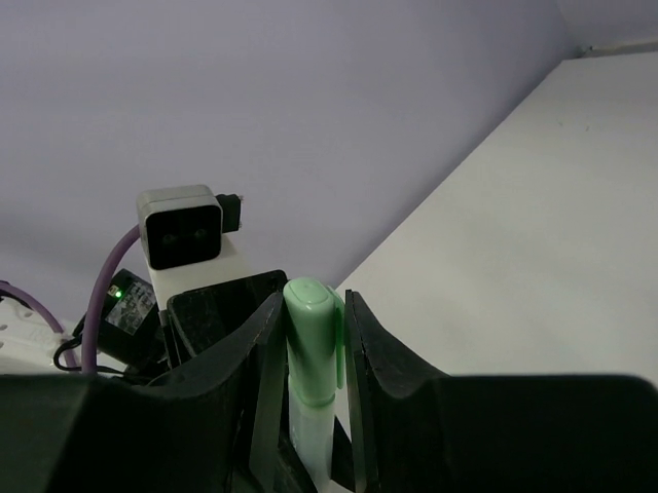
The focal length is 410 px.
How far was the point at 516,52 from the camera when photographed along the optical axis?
26.68 inches

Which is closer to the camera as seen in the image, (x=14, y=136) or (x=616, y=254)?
(x=616, y=254)

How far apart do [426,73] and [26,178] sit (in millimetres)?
637

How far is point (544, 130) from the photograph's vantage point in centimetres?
58.9

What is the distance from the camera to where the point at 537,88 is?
2.239 feet

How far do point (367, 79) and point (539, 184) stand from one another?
31.0cm

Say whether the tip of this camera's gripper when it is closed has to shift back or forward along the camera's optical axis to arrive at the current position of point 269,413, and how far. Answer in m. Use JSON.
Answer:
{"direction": "back", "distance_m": 0.048}

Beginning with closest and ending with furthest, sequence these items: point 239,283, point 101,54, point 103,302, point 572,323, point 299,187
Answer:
point 239,283 < point 103,302 < point 572,323 < point 101,54 < point 299,187

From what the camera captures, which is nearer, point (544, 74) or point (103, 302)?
point (103, 302)

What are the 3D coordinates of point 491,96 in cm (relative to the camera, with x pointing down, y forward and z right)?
(-26.6, 69.9, 27.9)

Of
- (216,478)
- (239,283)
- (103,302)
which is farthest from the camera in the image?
(103,302)

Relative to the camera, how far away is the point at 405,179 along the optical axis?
28.71 inches

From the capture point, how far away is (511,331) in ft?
1.342

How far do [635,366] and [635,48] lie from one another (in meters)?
0.530

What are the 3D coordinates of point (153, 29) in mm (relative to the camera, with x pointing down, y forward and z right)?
(-306, 558, -246)

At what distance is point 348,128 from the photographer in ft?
2.210

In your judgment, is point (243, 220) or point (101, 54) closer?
point (101, 54)

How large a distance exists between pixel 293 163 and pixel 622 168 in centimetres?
45.4

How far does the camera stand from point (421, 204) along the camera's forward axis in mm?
709

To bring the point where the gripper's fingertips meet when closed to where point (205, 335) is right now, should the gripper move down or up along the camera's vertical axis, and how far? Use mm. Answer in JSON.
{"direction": "down", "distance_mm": 23}

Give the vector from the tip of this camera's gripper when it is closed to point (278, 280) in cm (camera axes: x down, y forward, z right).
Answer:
(-0.1, 8.6, -2.5)

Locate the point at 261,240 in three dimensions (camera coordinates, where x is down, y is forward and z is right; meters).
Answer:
(-0.015, 0.722, -0.123)

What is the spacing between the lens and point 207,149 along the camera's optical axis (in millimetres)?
642

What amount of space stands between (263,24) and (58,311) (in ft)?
1.893

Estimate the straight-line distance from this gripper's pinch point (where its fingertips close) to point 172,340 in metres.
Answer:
0.108

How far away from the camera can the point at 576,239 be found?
0.423 m
